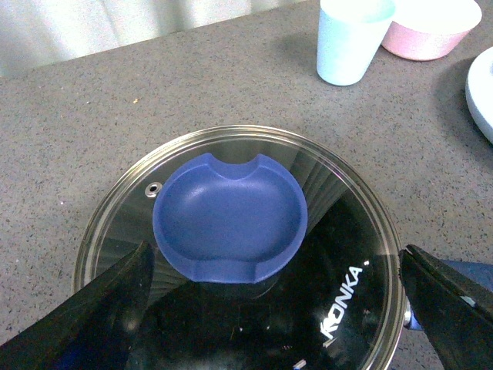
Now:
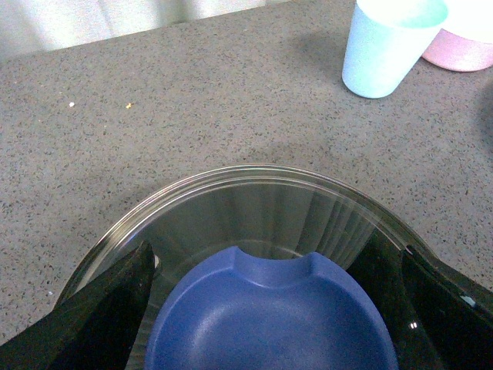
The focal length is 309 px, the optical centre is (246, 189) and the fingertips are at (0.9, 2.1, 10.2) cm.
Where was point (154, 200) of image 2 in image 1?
[158, 154]
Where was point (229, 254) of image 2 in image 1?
[204, 157]
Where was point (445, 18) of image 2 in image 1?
[393, 13]
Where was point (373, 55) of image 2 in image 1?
[336, 48]
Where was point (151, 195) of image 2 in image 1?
[155, 150]
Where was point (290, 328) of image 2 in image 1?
[245, 198]
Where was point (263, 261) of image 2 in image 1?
[230, 166]
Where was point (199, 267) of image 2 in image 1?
[185, 166]
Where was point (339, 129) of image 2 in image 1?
[314, 112]
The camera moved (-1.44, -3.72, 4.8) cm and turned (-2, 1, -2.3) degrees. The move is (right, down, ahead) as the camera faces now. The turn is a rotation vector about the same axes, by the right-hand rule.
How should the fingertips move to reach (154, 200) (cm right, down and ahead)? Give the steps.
Match in image 1: (158, 154)
Lens distortion: small
With the camera's turn undone = (158, 154) rotated by (2, -1, 2.3) degrees = (153, 139)
Shift in y = 139 - 200 = -61 px
Pixels from centre = 139 - 189 = -50 px
Depth = (focal length * move down - pixels from centre * move ahead) / shift = (309 * (-3.72) - (-50) * 4.8) / (-61) = (-1149.48 - (-240)) / (-61) = -909.48 / (-61) = 14.9 cm
Right of the camera = (x - centre x) * depth / focal length = (154 - 246) * 14.9 / 309 = -4.4 cm
Down from the camera = (y - centre y) * depth / focal length = (200 - 189) * 14.9 / 309 = 0.5 cm
From the fingertips = (right, down, depth) - fingertips = (-4.4, 0.5, 14.9) - (0.9, 2.1, 10.2) = (-5.3, -1.6, 4.7) cm
Is that point where the fingertips would close? no
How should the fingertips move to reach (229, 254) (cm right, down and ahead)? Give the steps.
Match in image 1: (204, 157)
Lens distortion: small
With the camera's turn undone = (204, 157) rotated by (2, -1, 2.3) degrees = (200, 144)
Shift in y = 144 - 254 = -110 px
Pixels from centre = 144 - 189 = -45 px
Depth = (focal length * move down - pixels from centre * move ahead) / shift = (309 * (-3.72) - (-45) * 4.8) / (-110) = (-1149.48 - (-216)) / (-110) = -933.48 / (-110) = 8.5 cm
Right of the camera = (x - centre x) * depth / focal length = (229 - 246) * 8.5 / 309 = -0.5 cm
Down from the camera = (y - centre y) * depth / focal length = (254 - 189) * 8.5 / 309 = 1.8 cm
From the fingertips = (right, down, depth) - fingertips = (-0.5, 1.8, 8.5) - (0.9, 2.1, 10.2) = (-1.4, -0.3, -1.7) cm
Is that point where the fingertips would close? maybe
